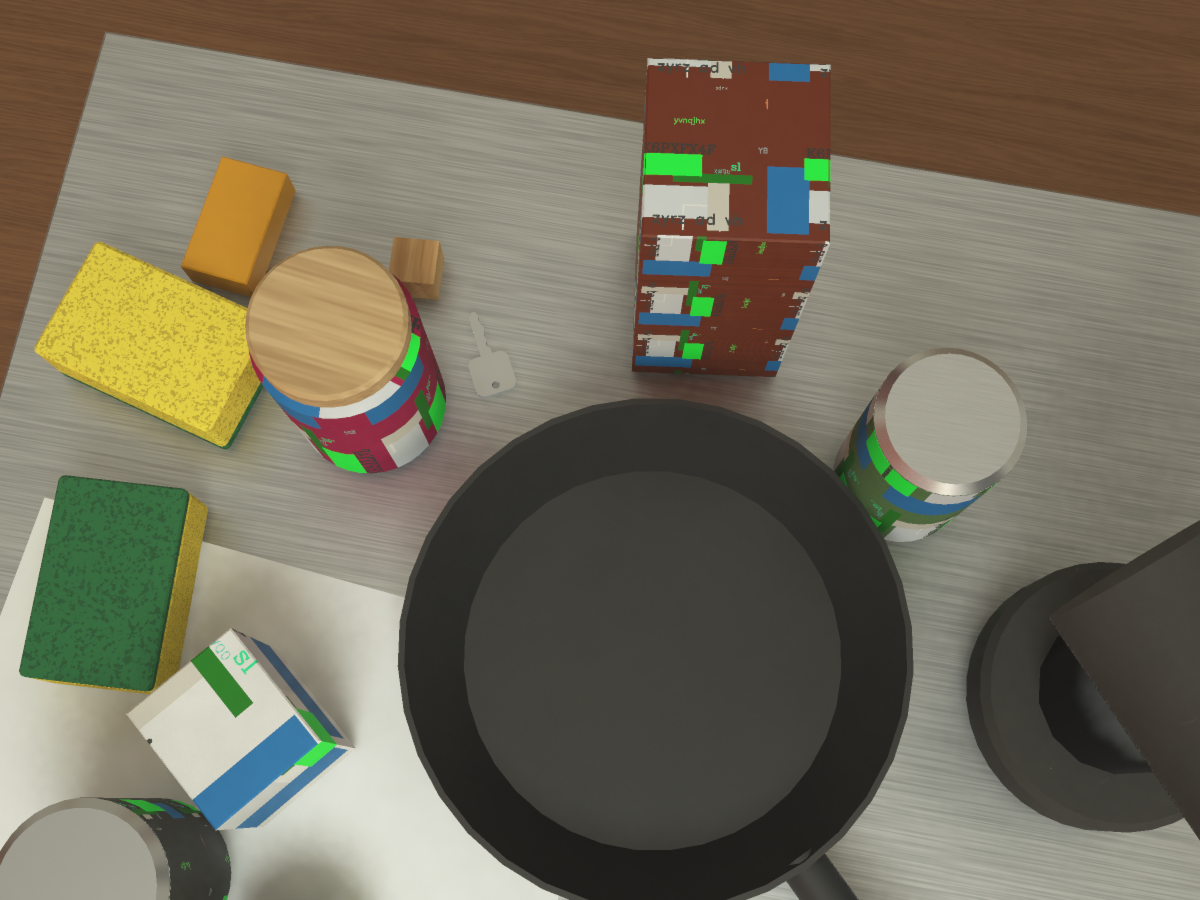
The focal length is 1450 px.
**Question:** From the camera, how far is the sponge seen at (x=154, y=345)? Answer in mm.
**Answer:** Approx. 715 mm.

**Question:** In terms of distance from the camera, does the box seen at (x=240, y=732) exceed the key seen at (x=489, y=365)? True or false?
**Answer:** False.

**Question:** How far back from the lens is the cube seen at (x=418, y=266)? Answer in mm.
**Answer:** Approx. 743 mm.

**Question:** Say the depth of pixel (x=1127, y=88). Answer in mm.
**Answer:** Approx. 1732 mm.

**Question:** If I'm looking through this camera, how far away is pixel (x=1049, y=406)? Answer in mm.
**Answer:** Approx. 750 mm.

**Question:** In this picture, how far from the camera is pixel (x=119, y=318)? Answer in mm.
**Answer:** Approx. 718 mm.

**Question:** Need the closer of pixel (x=723, y=503) and pixel (x=0, y=377) to the camera.
**Answer:** Pixel (x=723, y=503).

